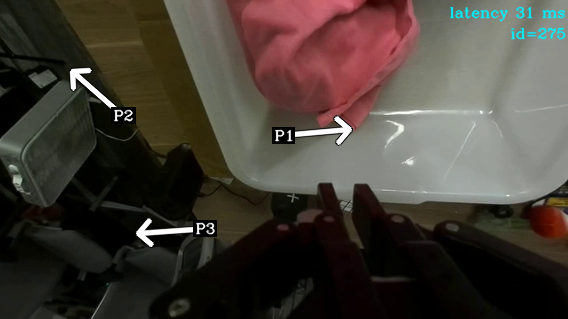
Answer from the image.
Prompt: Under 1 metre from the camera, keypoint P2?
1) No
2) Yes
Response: 1

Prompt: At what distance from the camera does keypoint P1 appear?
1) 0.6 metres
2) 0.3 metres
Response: 2

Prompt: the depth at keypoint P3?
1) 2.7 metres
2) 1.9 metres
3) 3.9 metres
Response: 1

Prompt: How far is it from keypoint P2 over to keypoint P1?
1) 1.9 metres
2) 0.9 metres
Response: 1

